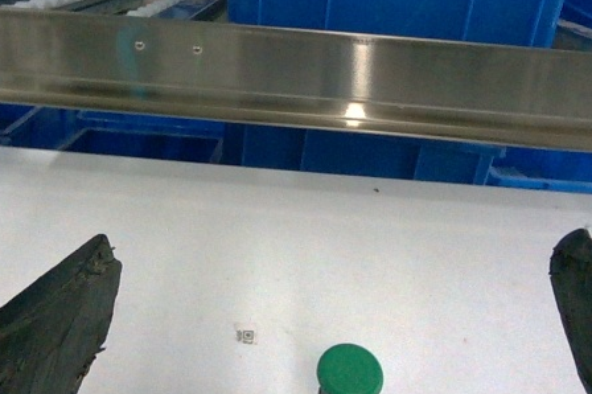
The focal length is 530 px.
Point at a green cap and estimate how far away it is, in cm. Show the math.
Location: (349, 370)
Edge pixels: (317, 375), (382, 375)
Size in the image = 382 − 317 = 65 px
Actual size ≈ 3.7 cm
Depth = focal length × actual size ÷ size in the image = 530 × 3.7 ÷ 65 = 30.2 cm
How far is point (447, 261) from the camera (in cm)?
50.1
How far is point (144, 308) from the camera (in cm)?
42.7
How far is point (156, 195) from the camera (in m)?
0.555
